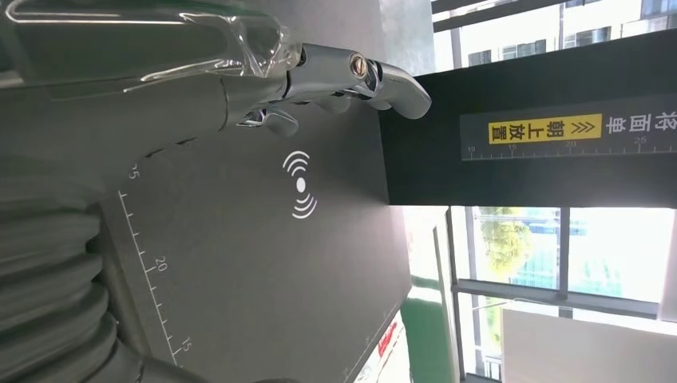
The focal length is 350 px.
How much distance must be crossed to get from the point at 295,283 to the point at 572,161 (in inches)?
10.93

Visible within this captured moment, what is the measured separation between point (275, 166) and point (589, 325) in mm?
3333

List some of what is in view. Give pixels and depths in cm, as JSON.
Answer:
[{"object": "plate", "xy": [264, 264], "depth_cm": 24.4}]

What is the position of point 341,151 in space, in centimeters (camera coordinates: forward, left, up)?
(33.4, -0.2, 4.2)

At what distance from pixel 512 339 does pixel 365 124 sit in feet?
10.92

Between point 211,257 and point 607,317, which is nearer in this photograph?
point 211,257

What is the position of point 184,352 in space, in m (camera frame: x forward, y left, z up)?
(0.190, 0.086, -0.088)

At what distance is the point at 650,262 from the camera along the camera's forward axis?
2683 millimetres

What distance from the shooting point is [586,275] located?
2934 millimetres

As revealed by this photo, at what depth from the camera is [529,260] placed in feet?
10.53

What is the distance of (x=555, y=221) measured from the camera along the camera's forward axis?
3046 millimetres

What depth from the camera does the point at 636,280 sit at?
2.75 meters

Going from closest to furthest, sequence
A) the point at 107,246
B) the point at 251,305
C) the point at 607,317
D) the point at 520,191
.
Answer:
1. the point at 107,246
2. the point at 251,305
3. the point at 520,191
4. the point at 607,317

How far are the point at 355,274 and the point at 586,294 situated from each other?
341.7 cm

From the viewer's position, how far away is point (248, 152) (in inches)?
9.10

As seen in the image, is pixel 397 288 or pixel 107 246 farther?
pixel 397 288

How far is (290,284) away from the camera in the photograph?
0.27 m

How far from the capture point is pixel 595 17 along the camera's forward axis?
2.85m
